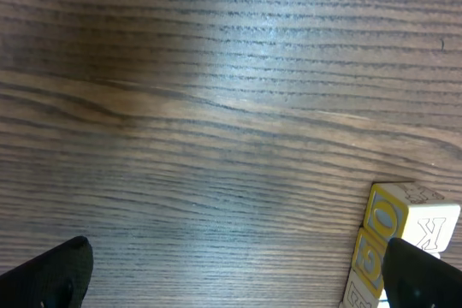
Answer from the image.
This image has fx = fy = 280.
Q: What's the approach-axis offset to the blocks at (397, 224) from the fingertips?
A: 6 cm
B: 4 cm
C: 12 cm
D: 8 cm
A: B
Q: Could you tell me how far to the left or right the blocks at (397, 224) is from the fingers?
A: 8 cm right
B: 8 cm left
A: A
